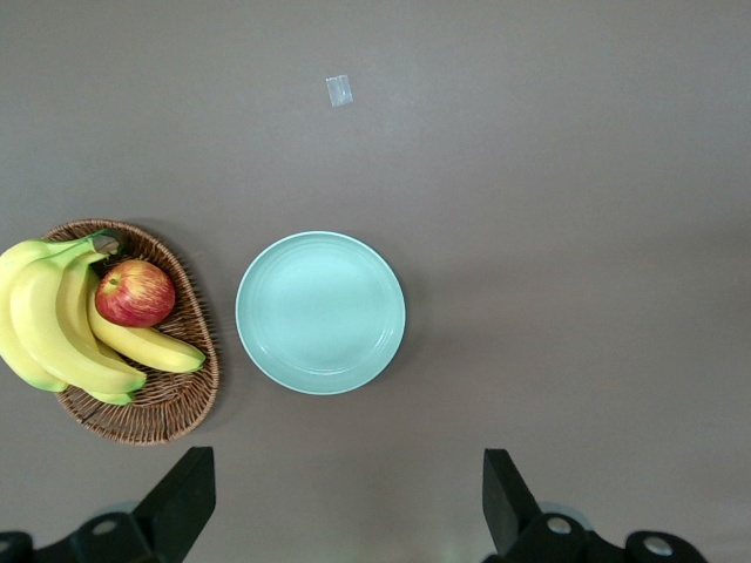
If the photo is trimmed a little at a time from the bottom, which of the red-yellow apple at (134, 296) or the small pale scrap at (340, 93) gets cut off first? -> the red-yellow apple
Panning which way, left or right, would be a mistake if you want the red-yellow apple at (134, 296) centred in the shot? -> right
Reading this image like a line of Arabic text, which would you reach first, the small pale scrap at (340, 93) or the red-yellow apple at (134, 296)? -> the small pale scrap
